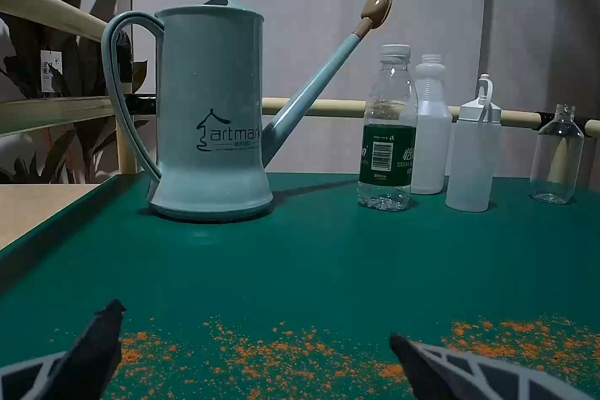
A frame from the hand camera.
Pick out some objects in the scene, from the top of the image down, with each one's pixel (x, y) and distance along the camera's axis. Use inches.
- clear glass bottle: [391, 113], 17.5 in
- white squeeze bottle: [434, 122], 20.9 in
- clear glass bottle: [560, 143], 20.5 in
- white squeeze bottle: [474, 146], 18.3 in

